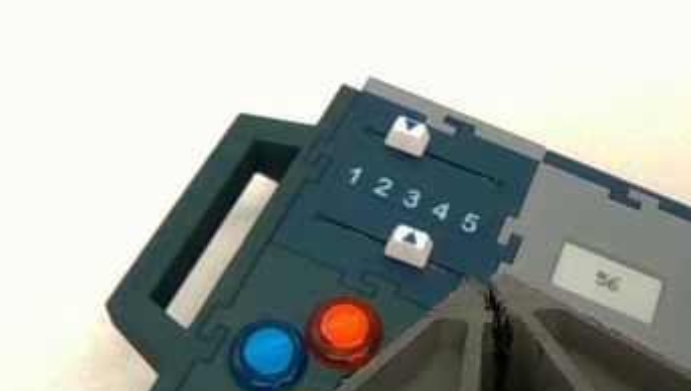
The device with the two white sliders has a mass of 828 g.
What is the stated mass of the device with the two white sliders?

The stated mass of the device is 828 g.

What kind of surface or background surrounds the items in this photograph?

The surroundings are a plain, brightly lit, off-white surface.

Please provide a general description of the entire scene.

A dark teal and grey device with interlocking panels rests at an angle against a pale background, with an open handle on its left side. It has two white sliders beside the numbers 1 to 5, a blue button, an orange-red button, and a white label. Grey gripper fingers are visible at the bottom of the view.

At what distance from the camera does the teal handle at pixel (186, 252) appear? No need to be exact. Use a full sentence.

The teal handle at pixel (186, 252) has a depth from the camera of 40 cm.

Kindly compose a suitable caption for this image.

A robotic gripper is positioned over a panel fitted with sliders and push buttons.

